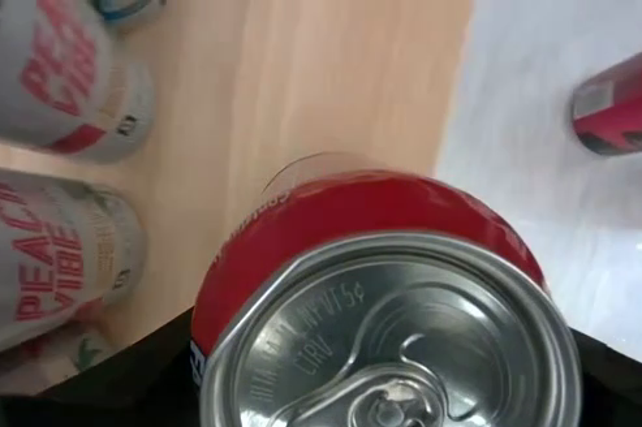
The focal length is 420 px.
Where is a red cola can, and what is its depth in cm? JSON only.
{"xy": [378, 326], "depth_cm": 6.8}
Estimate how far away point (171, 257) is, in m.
0.187
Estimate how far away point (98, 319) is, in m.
0.187
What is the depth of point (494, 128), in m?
0.329
